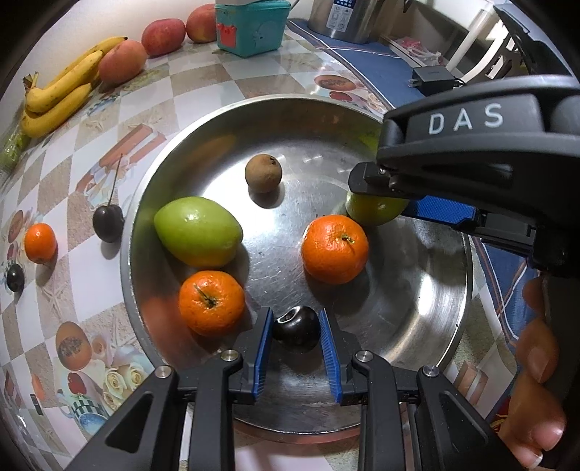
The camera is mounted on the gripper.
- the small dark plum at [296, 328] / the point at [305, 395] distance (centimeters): 4.9
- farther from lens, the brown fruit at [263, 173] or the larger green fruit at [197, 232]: brown fruit
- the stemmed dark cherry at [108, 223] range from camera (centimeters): 11.0
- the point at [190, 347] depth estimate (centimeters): 10.8
